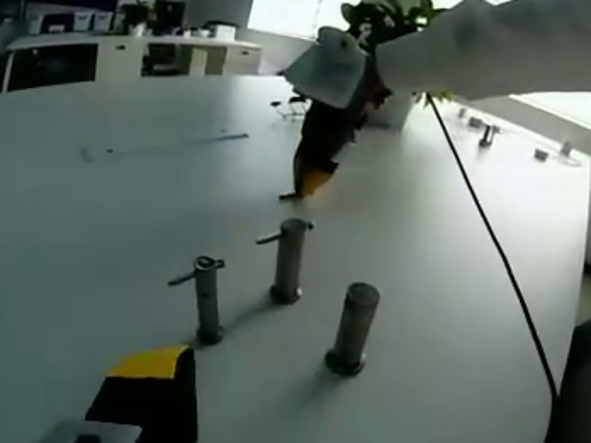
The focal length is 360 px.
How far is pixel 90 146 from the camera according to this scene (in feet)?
1.59

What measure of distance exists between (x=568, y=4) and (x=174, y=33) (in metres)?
3.71

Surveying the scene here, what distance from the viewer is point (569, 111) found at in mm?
1691

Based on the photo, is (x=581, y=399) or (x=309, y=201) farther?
(x=309, y=201)

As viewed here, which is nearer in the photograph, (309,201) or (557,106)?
(309,201)

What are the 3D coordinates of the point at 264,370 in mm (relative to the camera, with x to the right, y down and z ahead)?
(-25, 97, 222)

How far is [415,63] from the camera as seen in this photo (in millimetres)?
302

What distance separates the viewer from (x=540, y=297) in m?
0.31

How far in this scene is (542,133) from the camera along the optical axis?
1855 millimetres

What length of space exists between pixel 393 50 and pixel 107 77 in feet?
9.05

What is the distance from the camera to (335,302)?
289 mm

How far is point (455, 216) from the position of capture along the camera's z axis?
0.47 metres

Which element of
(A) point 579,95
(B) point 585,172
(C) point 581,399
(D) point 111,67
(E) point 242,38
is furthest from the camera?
(E) point 242,38

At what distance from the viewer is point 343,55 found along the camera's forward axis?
0.939 feet

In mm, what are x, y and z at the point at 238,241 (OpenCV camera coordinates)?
(-56, 20, 346)

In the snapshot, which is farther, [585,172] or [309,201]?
[585,172]

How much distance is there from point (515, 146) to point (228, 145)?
3.234 ft

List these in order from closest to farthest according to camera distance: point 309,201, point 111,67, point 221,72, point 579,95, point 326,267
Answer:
1. point 326,267
2. point 309,201
3. point 579,95
4. point 111,67
5. point 221,72

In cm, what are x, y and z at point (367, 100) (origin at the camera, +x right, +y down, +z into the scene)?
(7.2, -12.5, 35.3)

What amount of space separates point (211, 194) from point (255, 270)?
0.15 metres

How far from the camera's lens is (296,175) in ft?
1.38

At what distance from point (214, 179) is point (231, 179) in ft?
0.07

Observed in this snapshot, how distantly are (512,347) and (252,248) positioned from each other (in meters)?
0.25
